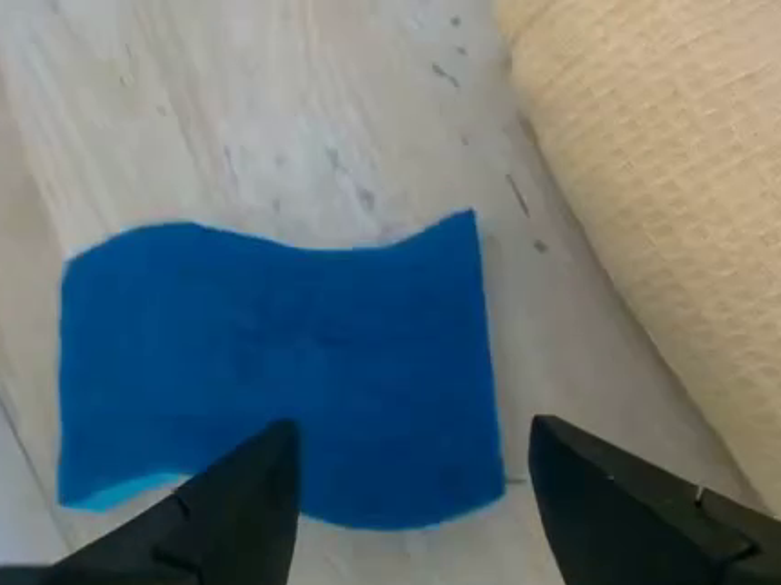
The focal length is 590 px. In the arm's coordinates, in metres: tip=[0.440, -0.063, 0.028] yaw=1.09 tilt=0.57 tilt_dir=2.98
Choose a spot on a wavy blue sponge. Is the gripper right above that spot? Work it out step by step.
Wavy blue sponge: pixel (233, 329)
Spot straight below the gripper: (425, 437)
Error right in the picture ≈ -0.047 m
Error up in the picture ≈ 0.027 m
Picture right, in the arm's axes = (cos(yaw), sin(yaw)) = (cos(1.09), sin(1.09)) = (0.462, 0.887)
Picture up, in the arm's axes = (-sin(yaw), cos(yaw)) = (-0.887, 0.462)
Move = error right * picture right + error up * picture up = -0.047 * (0.462, 0.887) + 0.027 * (-0.887, 0.462) = (-0.046, -0.029) m
Target = tip + move = (0.440, -0.063) + (-0.046, -0.029) = (0.394, -0.092) m
Length of the move = sqrt((-0.046)^2 + (-0.029)^2) = 0.054 m
Lined up (within 0.02 m)? 0.054 >= 0.02, so no
